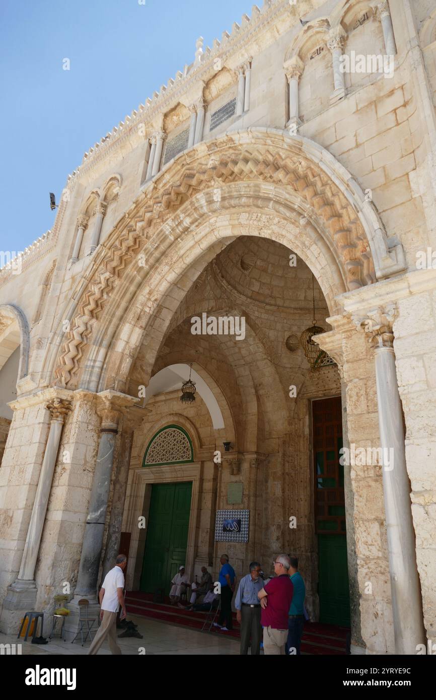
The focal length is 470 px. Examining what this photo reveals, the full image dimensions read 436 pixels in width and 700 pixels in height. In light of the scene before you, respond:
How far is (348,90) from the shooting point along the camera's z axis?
4.66m

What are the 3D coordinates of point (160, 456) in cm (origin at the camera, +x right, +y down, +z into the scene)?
(-131, 242, 1056)

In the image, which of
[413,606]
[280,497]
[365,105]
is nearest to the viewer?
[413,606]

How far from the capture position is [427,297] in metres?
3.27

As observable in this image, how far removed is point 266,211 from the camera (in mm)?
5309

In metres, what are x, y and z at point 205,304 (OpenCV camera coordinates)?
(-0.23, -0.80, 8.18)

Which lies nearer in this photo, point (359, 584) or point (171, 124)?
point (359, 584)

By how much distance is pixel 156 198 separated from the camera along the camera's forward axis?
655cm

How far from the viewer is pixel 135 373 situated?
668 centimetres

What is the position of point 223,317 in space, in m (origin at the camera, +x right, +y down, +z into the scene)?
(0.10, -0.61, 8.68)

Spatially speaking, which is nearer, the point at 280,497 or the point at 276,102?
the point at 276,102

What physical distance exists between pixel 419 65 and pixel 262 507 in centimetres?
687

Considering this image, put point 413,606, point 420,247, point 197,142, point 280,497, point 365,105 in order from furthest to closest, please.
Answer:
point 280,497 > point 197,142 > point 365,105 > point 420,247 > point 413,606

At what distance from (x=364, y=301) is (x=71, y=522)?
14.6ft

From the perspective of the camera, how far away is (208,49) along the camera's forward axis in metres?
6.93

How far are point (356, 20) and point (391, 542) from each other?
5185 millimetres

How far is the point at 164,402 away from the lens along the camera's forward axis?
10.9 meters

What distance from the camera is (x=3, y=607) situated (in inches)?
216

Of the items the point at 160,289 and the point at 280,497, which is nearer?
the point at 160,289

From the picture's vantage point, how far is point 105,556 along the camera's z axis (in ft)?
19.8

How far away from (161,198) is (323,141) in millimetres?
2609

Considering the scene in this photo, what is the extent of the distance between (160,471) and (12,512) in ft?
14.8

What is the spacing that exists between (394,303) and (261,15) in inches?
196
